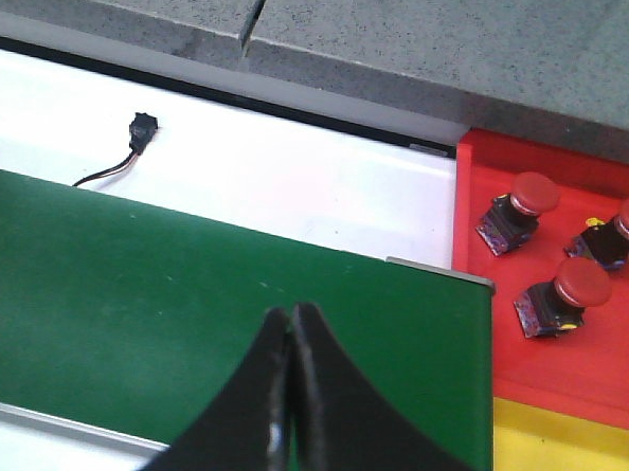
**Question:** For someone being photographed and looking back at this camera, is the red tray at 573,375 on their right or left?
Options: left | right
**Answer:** left

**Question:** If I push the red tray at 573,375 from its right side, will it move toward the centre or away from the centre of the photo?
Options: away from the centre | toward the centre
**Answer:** toward the centre

